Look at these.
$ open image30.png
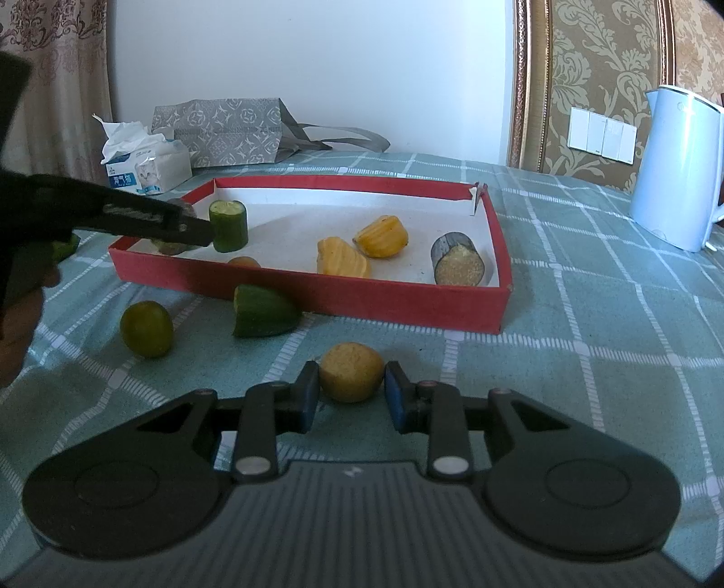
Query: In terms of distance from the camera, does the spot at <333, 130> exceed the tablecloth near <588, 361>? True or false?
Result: true
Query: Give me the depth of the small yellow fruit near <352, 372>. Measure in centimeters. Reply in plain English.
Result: Measured from the camera, the small yellow fruit near <352, 372> is 13.5 cm away.
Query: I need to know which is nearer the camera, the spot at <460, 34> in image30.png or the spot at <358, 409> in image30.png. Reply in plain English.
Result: Looking at the spot at <460, 34> in image30.png and the spot at <358, 409> in image30.png, what sits nearer the lens is the spot at <358, 409> in image30.png.
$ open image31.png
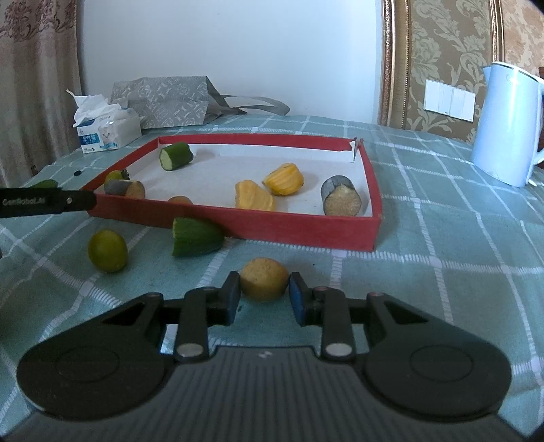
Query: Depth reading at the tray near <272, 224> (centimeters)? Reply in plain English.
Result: The range from the camera to the tray near <272, 224> is 19.8 cm.
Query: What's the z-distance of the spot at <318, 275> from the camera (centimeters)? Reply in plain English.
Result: Along the camera's viewing axis, the spot at <318, 275> is 18.0 cm out.
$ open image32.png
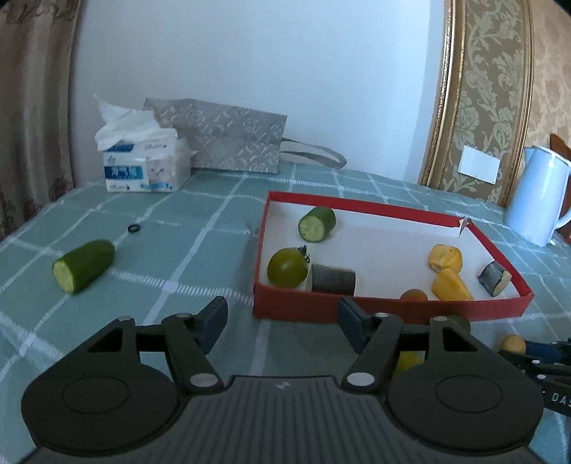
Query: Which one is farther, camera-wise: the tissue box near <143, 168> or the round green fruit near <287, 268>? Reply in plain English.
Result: For the tissue box near <143, 168> versus the round green fruit near <287, 268>, the deeper object is the tissue box.
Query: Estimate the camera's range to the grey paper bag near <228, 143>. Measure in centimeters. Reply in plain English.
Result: The distance from the camera to the grey paper bag near <228, 143> is 48.0 cm.
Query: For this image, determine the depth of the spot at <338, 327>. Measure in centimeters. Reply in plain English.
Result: Along the camera's viewing axis, the spot at <338, 327> is 19.9 cm out.
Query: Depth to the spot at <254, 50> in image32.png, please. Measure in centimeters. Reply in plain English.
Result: The camera is separated from the spot at <254, 50> in image32.png by 63.5 cm.
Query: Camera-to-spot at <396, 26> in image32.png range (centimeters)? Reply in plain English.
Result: Measured from the camera, the spot at <396, 26> in image32.png is 56.5 cm away.
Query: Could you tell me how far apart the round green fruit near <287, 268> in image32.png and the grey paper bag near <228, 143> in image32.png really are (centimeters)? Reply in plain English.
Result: In the real scene, the round green fruit near <287, 268> in image32.png and the grey paper bag near <228, 143> in image32.png are separated by 35.3 cm, point to point.
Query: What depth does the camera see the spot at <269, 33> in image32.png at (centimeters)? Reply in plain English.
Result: The camera sees the spot at <269, 33> in image32.png at a depth of 60.7 cm.
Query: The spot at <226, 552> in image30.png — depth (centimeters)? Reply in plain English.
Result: From the look of it, the spot at <226, 552> in image30.png is 3.4 cm from the camera.
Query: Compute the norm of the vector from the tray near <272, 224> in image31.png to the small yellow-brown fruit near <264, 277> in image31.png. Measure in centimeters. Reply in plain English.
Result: The distance separating the tray near <272, 224> in image31.png and the small yellow-brown fruit near <264, 277> in image31.png is roughly 6.9 cm.
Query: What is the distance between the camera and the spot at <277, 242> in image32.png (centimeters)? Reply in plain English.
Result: The estimated depth of the spot at <277, 242> in image32.png from the camera is 29.3 cm.
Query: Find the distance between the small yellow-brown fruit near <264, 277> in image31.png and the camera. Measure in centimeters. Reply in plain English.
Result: The small yellow-brown fruit near <264, 277> in image31.png appears at a camera distance of 13.4 cm.
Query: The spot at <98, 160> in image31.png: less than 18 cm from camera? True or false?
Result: false
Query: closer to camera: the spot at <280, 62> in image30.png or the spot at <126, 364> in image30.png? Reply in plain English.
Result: Between the spot at <280, 62> in image30.png and the spot at <126, 364> in image30.png, the one closer to the camera is the spot at <126, 364> in image30.png.
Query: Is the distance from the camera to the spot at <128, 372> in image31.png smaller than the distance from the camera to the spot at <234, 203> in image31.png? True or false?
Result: true
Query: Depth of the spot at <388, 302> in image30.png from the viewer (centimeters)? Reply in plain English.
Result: The camera's distance to the spot at <388, 302> in image30.png comes out to 19.7 cm.
